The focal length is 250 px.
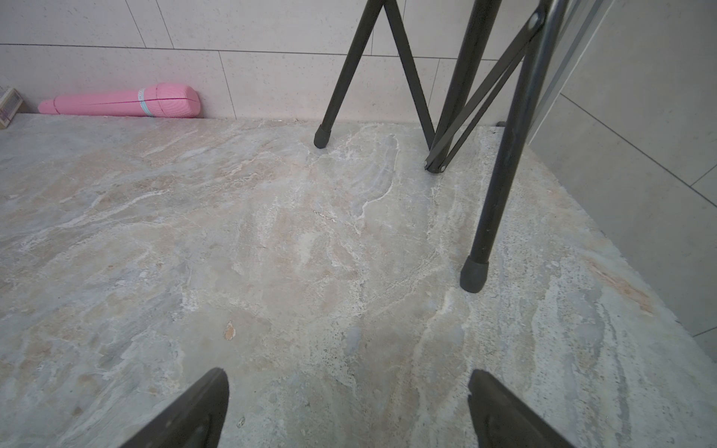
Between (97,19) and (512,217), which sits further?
(97,19)

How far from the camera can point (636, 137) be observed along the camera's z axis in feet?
0.882

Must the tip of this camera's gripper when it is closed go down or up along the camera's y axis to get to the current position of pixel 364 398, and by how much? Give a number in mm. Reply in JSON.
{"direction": "down", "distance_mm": 42}

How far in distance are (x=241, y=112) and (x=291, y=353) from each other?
37.4 centimetres

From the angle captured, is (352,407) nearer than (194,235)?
Yes

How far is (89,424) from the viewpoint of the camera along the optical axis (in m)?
0.143

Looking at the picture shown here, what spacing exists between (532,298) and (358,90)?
13.41 inches

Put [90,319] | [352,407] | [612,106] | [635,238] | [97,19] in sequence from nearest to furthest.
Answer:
[352,407], [90,319], [635,238], [612,106], [97,19]

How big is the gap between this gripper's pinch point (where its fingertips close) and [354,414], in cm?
7.3

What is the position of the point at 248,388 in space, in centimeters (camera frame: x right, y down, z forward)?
(-6.2, 8.8, 15.7)

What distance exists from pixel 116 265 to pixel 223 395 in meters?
0.194

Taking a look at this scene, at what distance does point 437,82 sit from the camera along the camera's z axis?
1.245 feet

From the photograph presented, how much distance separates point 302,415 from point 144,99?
1.438ft

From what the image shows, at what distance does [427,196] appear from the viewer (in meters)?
0.276

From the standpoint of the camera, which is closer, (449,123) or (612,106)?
(449,123)

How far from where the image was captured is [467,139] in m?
0.356

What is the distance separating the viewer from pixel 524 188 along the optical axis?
0.952 ft

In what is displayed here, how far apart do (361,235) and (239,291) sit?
0.372 ft

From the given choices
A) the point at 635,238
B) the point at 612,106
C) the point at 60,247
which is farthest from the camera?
the point at 612,106

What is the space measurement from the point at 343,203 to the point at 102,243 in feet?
0.728

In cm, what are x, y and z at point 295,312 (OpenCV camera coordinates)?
(-3.9, 5.2, 18.9)

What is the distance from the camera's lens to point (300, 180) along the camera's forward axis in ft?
0.945

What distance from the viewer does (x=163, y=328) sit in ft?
0.587

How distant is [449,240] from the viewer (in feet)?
0.780

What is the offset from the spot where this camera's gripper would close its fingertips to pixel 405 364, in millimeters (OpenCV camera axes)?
(38, 29, 73)

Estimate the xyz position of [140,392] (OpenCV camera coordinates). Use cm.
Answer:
(-12.7, 8.8, 15.4)

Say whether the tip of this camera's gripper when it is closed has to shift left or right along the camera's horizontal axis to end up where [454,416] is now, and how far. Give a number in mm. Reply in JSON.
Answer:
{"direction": "right", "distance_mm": 64}
